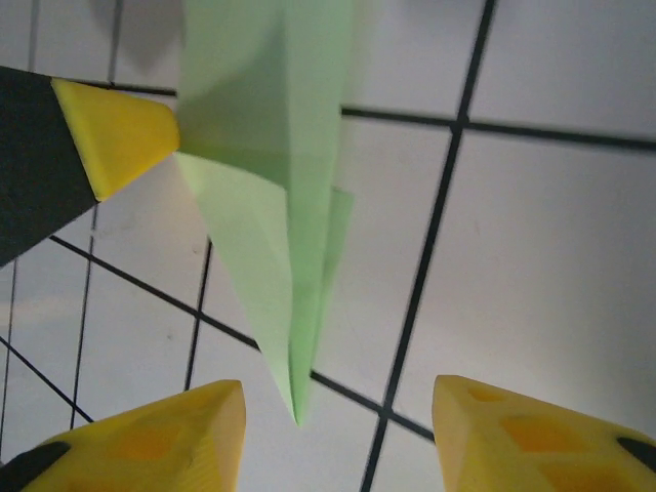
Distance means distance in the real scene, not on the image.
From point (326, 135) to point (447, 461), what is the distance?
11.3 cm

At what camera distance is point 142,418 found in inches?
2.85

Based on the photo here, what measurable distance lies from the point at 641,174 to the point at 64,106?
0.510 feet

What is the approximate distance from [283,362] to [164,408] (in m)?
0.092

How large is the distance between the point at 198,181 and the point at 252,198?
3.5 cm

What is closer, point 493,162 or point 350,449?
point 493,162

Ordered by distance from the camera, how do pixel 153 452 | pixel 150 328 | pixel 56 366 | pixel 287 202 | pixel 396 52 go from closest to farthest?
pixel 153 452, pixel 396 52, pixel 287 202, pixel 150 328, pixel 56 366

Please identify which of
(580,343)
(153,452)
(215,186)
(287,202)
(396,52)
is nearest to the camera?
(153,452)

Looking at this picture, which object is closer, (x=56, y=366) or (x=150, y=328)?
(x=150, y=328)

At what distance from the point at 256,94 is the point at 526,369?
14.3 cm

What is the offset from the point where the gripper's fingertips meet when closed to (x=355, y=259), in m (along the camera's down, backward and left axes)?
(-0.031, -0.054, -0.008)

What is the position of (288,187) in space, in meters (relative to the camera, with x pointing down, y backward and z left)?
(-0.025, -0.162, 0.016)

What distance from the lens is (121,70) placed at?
220 mm

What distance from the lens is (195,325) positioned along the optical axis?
0.640ft

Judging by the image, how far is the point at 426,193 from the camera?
0.132 metres

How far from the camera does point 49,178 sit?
0.377ft

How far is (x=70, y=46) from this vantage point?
0.812 feet

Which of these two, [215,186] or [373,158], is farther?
[215,186]

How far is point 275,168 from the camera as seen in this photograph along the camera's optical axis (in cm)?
16.5

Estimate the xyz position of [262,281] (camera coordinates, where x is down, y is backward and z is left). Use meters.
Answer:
(0.013, -0.171, 0.027)

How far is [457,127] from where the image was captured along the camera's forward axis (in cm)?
12.6

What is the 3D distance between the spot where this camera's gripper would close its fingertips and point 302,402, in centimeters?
7.4

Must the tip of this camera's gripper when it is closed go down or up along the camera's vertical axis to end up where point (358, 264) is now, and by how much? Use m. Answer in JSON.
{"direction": "up", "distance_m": 0.029}

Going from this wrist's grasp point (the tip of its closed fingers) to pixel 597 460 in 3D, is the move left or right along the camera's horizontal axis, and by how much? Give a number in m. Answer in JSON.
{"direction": "right", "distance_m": 0.036}

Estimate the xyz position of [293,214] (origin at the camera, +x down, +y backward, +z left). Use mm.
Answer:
(-14, -161, 13)

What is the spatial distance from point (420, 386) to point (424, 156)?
77mm

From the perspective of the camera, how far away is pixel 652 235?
0.333ft
